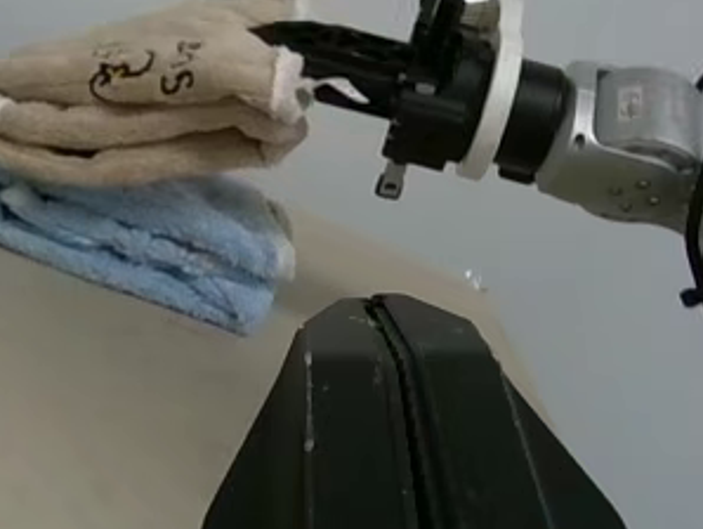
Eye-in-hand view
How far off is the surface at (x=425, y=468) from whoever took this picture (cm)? 6.6 cm
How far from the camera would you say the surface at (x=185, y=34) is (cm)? 36.7 cm
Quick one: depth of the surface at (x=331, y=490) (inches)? 2.5 in
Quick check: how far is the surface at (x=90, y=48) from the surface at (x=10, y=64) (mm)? 35 mm
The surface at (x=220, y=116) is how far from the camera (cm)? 36.4 cm
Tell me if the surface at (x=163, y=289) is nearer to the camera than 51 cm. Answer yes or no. yes
